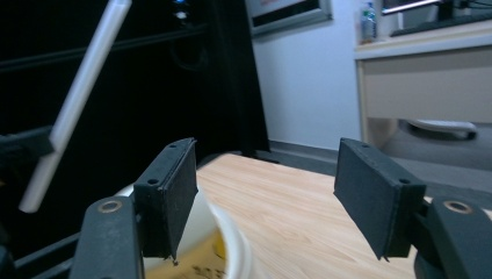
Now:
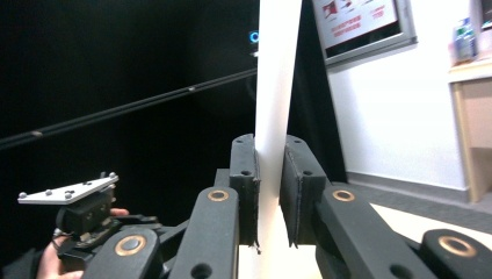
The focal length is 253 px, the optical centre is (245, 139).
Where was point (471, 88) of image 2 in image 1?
[371, 66]
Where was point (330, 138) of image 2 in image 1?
[254, 109]
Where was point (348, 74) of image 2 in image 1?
[273, 46]
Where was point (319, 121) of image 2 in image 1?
[244, 91]
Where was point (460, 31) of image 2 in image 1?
[365, 13]
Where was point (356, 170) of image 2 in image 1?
[277, 139]
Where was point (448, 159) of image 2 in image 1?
[351, 128]
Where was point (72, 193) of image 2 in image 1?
out of view
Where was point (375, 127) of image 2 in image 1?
[295, 98]
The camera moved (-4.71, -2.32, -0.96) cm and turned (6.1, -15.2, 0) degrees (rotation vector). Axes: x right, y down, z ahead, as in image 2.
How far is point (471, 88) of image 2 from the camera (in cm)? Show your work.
Same point in image 1: (371, 66)
Lens distortion: small
With the camera's turn undone = (371, 66) rotated by (-6.1, 15.2, 0) degrees = (465, 83)
Disparity in x = 465 - 471 = -6 px, too small to triangulate
Depth by eye ≈ 116.7 cm
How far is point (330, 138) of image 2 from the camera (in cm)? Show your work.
Same point in image 1: (254, 109)
Lens distortion: small
With the camera's turn undone = (254, 109) rotated by (-6.1, 15.2, 0) degrees = (323, 135)
Disparity in x = 323 - 330 = -7 px, too small to triangulate
Depth by eye ≈ 166.4 cm
